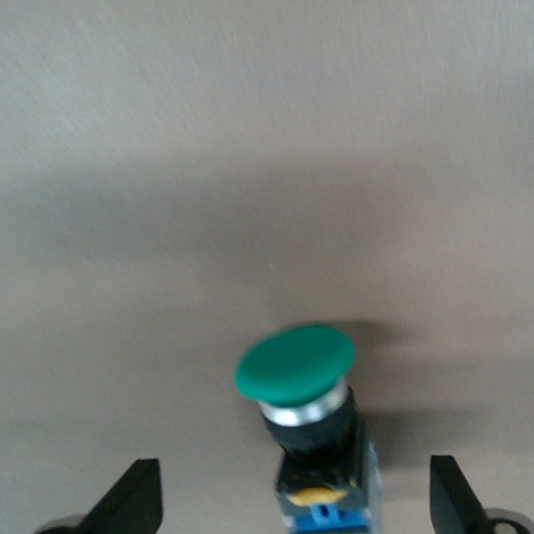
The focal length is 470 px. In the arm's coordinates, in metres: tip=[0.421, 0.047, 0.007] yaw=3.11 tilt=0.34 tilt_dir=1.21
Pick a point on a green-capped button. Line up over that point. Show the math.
Green-capped button: at (305, 450)
Going straight down, the gripper lands at: (297, 468)
Error right in the picture ≈ 0.005 m
Error up in the picture ≈ 0.018 m
Picture right, in the arm's axes = (cos(yaw), sin(yaw)) = (cos(3.11), sin(3.11)) = (-1.000, 0.032)
Picture up, in the arm's axes = (-sin(yaw), cos(yaw)) = (-0.032, -1.000)
Move = error right · picture right + error up · picture up = 0.005 · (-1.000, 0.032) + 0.018 · (-0.032, -1.000) = (-0.006, -0.018) m
New position = tip + move = (0.421, 0.047) + (-0.006, -0.018) = (0.415, 0.029) m
Distance to move = √((-0.006)² + (-0.018)²) = 0.019 m
Lined up before moving (within 0.02 m)? 0.019 < 0.02, so yes
